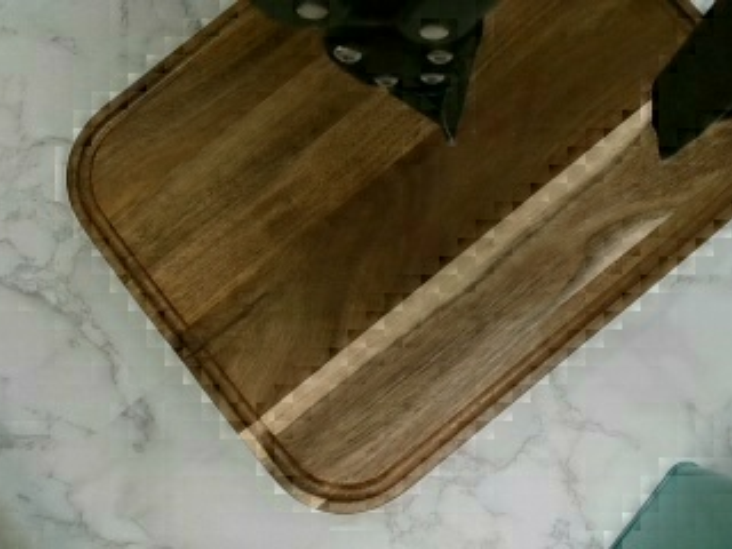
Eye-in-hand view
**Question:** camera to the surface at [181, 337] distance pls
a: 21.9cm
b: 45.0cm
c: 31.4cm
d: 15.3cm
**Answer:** b

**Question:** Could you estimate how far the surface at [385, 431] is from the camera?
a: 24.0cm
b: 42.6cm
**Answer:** b

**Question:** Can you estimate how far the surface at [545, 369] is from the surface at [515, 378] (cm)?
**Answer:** 1.9cm

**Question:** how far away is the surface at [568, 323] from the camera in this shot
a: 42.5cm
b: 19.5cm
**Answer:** a

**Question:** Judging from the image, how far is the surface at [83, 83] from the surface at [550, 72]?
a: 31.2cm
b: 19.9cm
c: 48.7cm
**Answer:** a

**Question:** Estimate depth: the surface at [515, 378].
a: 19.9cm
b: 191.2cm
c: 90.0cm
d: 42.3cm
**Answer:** d

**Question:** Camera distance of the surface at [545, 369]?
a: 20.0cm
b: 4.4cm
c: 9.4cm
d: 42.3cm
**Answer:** d

